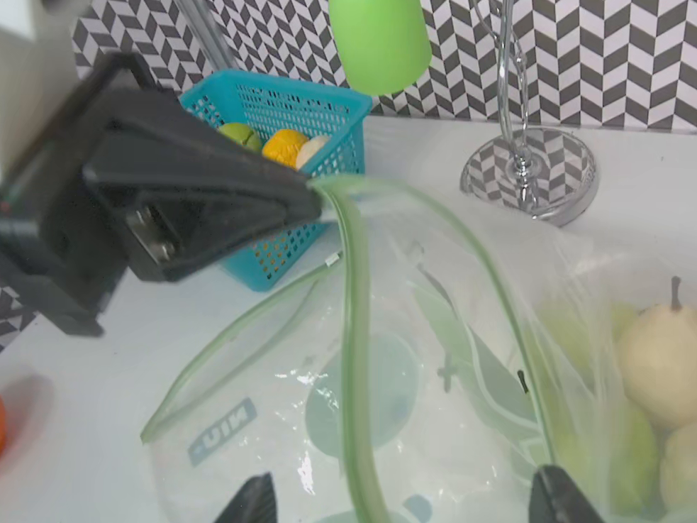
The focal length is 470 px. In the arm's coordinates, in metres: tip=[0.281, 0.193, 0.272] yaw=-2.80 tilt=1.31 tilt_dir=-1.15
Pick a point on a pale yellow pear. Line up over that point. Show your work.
Pale yellow pear: pixel (671, 366)
Going straight down, the gripper lands: below the image
Error right in the image ≈ 0.133 m
Error up in the image ≈ 0.128 m
Image right, in the arm's axes = (cos(yaw), sin(yaw)) = (cos(-2.80), sin(-2.80)) = (-0.942, -0.335)
Image up, in the arm's axes = (-sin(yaw), cos(yaw)) = (0.335, -0.942)
Move = error right × image right + error up × image up = 0.133 × (-0.942, -0.335) + 0.128 × (0.335, -0.942) = (-0.082, -0.165) m
Target = tip + move = (0.281, 0.193) + (-0.082, -0.165) = (0.199, 0.028) m
Length of the move = √((-0.082)² + (-0.165)²) = 0.184 m
Lined up already (within 0.02 m)? 0.184 ≥ 0.02, so no
